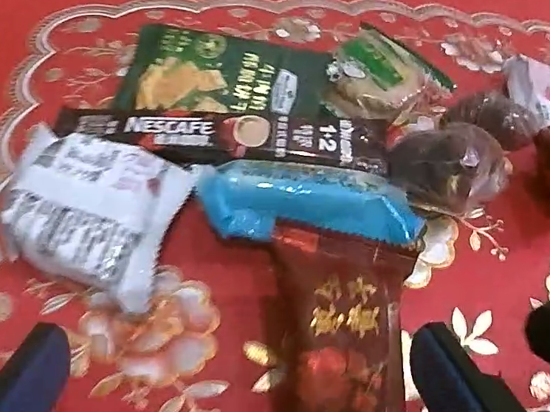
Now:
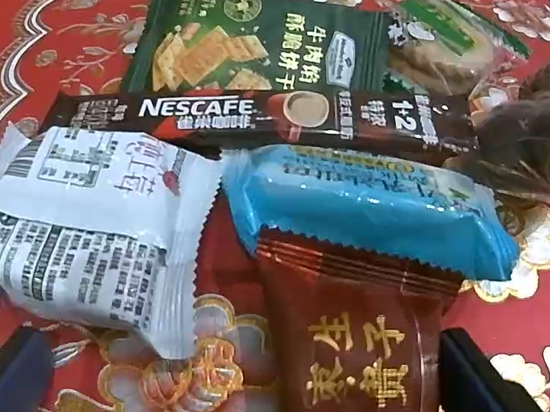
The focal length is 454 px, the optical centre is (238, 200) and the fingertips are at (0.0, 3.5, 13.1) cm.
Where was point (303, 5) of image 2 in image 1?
[259, 46]
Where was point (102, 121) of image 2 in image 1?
[98, 133]
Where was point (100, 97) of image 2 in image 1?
[97, 112]
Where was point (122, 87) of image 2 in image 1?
[114, 105]
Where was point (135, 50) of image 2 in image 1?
[126, 74]
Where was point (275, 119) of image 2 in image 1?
[227, 139]
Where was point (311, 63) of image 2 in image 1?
[259, 94]
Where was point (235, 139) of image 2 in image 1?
[203, 155]
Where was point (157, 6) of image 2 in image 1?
[144, 41]
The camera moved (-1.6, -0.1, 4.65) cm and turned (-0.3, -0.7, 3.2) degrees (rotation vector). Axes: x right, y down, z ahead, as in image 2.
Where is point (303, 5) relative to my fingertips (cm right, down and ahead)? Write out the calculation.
In image 1: (259, 46)
Lens distortion: too large to triangulate
Depth: about 15.8 cm
Right of the camera: about 2.5 cm
Down from the camera: about -7.3 cm
Offset = (right, down, depth) - fingertips = (2.5, -7.3, 15.8) - (0.0, 3.5, 13.1) = (2.5, -10.8, 2.7) cm
Would closing now pinch that exact spot? no
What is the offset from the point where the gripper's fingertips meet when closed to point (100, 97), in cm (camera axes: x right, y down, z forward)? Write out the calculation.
In image 1: (97, 112)
Lens distortion: small
Without the rotation = (97, 112) rotated by (0.3, 0.7, -3.2) degrees = (98, 118)
Parallax in y = 118 - 97 = 21 px
Pixels from centre = 118 - 200 = -82 px
Depth = (focal length * move down - pixels from centre * move ahead) / parallax = (454 * (-0.1) - (-82) * 4.65) / 21 = (-45.4 - (-381.3)) / 21 = 335.9 / 21 = 16.0 cm
Right of the camera: about -5.1 cm
Down from the camera: about -3.8 cm
Offset = (right, down, depth) - fingertips = (-5.1, -3.8, 16.0) - (0.0, 3.5, 13.1) = (-5.1, -7.3, 2.9) cm
Would closing now pinch that exact spot? no
